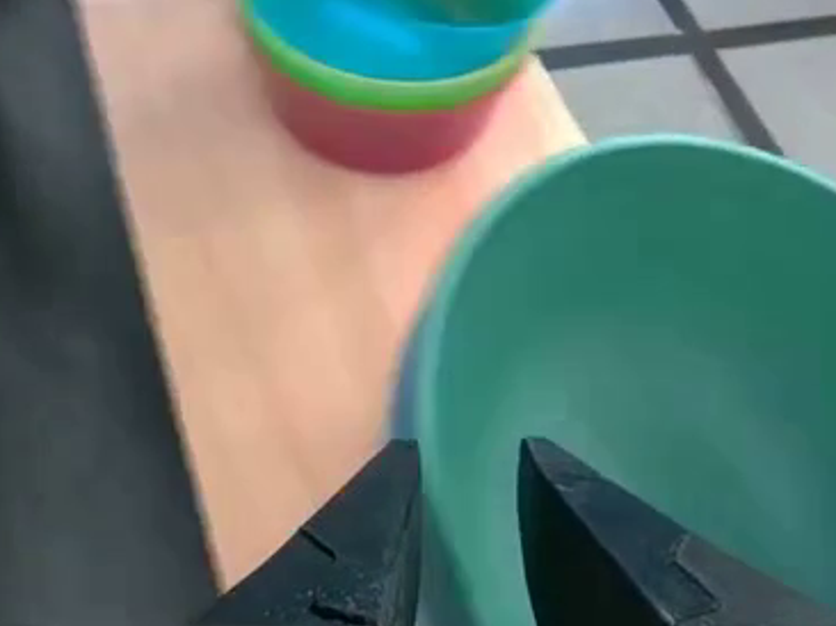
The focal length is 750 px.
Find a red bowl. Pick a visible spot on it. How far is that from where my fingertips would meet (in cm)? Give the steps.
Where the fingertips would meet: at (487, 484), depth ≈ 10.9 cm
Red bowl: at (375, 140), depth ≈ 29.1 cm
Forward = object depth − fingertip depth = 29.1 − 10.9 = 18.2 cm
Right of the fingertips ≈ -2.6 cm
Down from the fingertips ≈ -10.3 cm
Distance = √(forward² + right² + down²) = √(18.2² + (-2.6)² + (-10.3)²) = 21.1 cm
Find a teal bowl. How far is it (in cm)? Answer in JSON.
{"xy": [695, 320], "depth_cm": 19.5}
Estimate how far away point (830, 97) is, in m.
1.834
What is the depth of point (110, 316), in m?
0.344
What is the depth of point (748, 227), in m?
0.181
